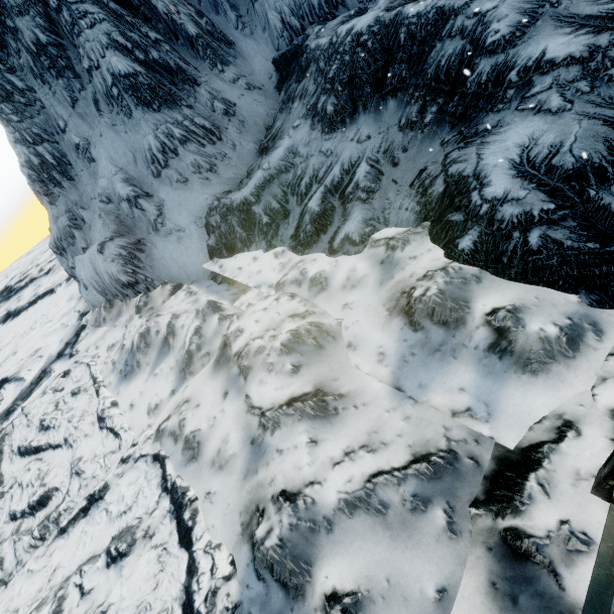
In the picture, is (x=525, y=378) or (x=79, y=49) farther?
(x=79, y=49)

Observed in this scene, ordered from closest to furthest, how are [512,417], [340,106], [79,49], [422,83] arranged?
1. [512,417]
2. [422,83]
3. [340,106]
4. [79,49]

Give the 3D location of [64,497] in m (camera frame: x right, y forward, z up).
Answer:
(-6.33, 8.28, -4.96)

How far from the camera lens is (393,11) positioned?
9.34 m

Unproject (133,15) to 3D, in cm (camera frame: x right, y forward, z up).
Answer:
(-706, 1296, 1183)

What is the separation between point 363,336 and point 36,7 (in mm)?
18092

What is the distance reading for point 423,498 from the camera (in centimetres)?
473

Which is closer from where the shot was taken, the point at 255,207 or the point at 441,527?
the point at 441,527

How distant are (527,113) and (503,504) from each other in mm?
6993

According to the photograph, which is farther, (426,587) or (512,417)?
(512,417)

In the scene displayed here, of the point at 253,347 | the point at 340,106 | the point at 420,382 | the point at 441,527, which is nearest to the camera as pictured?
the point at 441,527

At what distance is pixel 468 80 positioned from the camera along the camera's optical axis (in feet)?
24.7

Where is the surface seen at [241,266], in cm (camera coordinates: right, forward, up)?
(-230, 1120, 140)

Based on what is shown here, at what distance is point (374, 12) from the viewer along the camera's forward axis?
9.73m

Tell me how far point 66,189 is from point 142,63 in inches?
269

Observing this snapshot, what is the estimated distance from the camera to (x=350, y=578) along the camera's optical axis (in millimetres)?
4470

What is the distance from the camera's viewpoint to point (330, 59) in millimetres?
11005

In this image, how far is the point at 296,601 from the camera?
468 centimetres

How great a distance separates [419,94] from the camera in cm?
866

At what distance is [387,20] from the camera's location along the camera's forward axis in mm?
9369

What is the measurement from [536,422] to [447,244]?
378 cm

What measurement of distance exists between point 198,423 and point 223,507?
2026 mm

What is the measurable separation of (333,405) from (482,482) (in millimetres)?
2613
